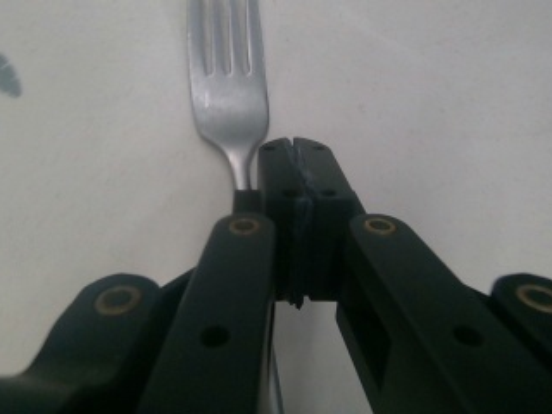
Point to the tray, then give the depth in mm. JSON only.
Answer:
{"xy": [459, 111], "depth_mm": 131}

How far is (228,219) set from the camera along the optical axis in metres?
0.083

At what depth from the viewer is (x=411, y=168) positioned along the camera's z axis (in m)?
0.125

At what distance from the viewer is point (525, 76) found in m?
0.138

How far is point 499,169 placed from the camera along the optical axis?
13.1cm

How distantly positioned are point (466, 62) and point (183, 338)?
0.133 m

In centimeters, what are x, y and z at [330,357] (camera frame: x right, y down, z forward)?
(1.6, 4.6, 11.4)

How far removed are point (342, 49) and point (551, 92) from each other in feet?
0.268

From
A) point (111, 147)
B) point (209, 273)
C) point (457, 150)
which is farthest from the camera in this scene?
point (457, 150)

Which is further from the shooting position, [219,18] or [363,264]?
[219,18]

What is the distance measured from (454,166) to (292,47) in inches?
2.64

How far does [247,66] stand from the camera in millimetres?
117

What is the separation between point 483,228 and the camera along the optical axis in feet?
0.420

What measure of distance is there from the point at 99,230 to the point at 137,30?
0.200 feet

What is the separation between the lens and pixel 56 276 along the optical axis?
0.334ft

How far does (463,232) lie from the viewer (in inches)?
4.97

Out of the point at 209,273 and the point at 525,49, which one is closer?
the point at 209,273

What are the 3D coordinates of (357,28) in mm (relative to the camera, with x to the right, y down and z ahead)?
(27, -60, 126)

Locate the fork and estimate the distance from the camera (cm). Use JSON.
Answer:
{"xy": [230, 92], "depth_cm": 11.5}
